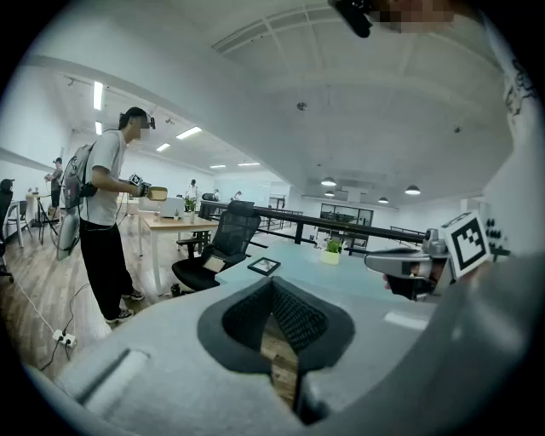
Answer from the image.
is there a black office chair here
yep

